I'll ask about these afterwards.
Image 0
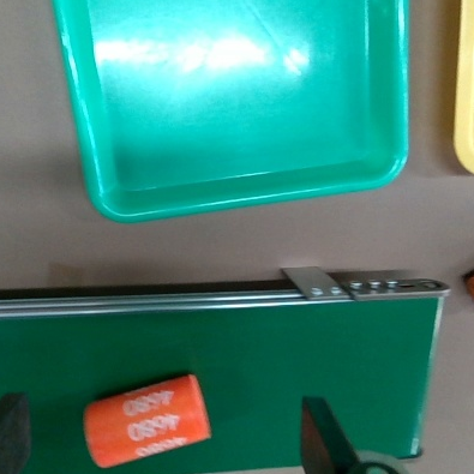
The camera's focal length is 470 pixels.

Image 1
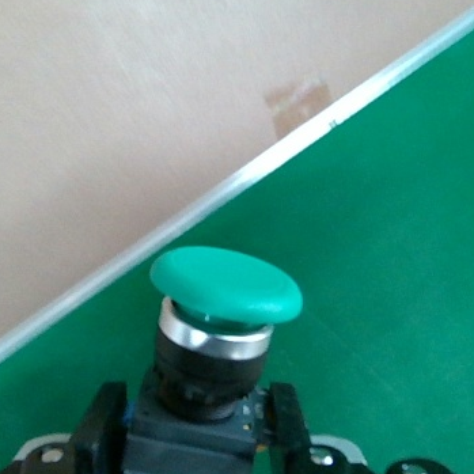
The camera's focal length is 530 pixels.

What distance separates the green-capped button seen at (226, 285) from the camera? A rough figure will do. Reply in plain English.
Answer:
The distance between the lens and the green-capped button seen at (226, 285) is 5 in.
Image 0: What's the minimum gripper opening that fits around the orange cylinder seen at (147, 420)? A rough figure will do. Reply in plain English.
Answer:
The true width of the orange cylinder seen at (147, 420) is 2 in.
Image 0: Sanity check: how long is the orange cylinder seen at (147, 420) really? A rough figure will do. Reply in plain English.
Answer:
In the real world, the longest dimension of the orange cylinder seen at (147, 420) is about 4 in.
